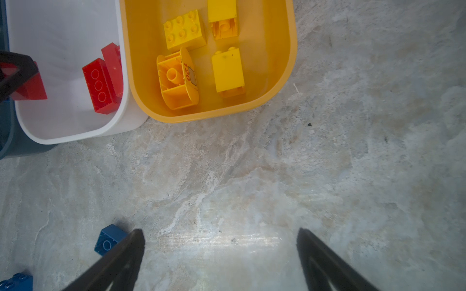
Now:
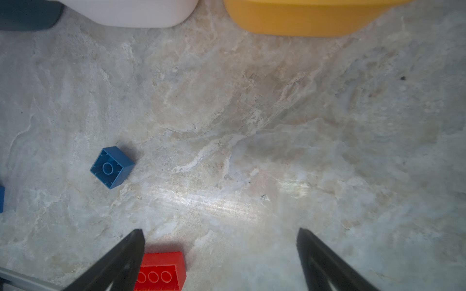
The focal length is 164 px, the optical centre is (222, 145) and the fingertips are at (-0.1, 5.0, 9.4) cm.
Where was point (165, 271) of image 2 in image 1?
out of view
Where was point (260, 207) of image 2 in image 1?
[233, 251]
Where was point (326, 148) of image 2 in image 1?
[270, 190]
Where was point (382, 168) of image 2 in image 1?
[318, 196]
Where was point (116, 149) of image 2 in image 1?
[112, 226]
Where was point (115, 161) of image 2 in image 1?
[111, 238]
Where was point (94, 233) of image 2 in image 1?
out of view
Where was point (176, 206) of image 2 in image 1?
[167, 264]
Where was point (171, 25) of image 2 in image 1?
[136, 127]
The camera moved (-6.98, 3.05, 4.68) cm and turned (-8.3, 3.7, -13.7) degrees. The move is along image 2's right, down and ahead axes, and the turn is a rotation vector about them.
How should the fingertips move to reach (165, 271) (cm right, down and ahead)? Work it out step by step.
Same point in image 1: out of view, so can't triangulate
Depth by eye ≈ 18.5 cm
Right of the camera ≈ -6.3 cm
Down from the camera ≈ 13.4 cm
From the fingertips = (right, down, depth) − fingertips = (-6.3, 13.4, 18.5) − (-0.1, 5.0, 9.4) = (-6.2, 8.4, 9.1) cm
Would the fingertips close on that exact spot? no
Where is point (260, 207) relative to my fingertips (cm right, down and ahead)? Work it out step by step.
Same point in image 1: (233, 251)
Lens distortion: small
With the camera's turn undone = (233, 251) rotated by (8.3, -3.7, 13.7) degrees = (201, 219)
Shift in x = 201 − 260 = -59 px
Pixels from centre = 201 − 222 = -21 px
Depth = (focal length × move right − pixels from centre × move ahead) / shift = (164 × (-6.98) − (-21) × 4.68) / (-59) = (-1144.72 − (-98.28)) / (-59) = -1046.44 / (-59) = 17.7 cm
Right of the camera ≈ 4.1 cm
Down from the camera ≈ 6.3 cm
From the fingertips = (right, down, depth) − fingertips = (4.1, 6.3, 17.7) − (-0.1, 5.0, 9.4) = (4.2, 1.3, 8.3) cm
Would the fingertips close on that exact spot? no
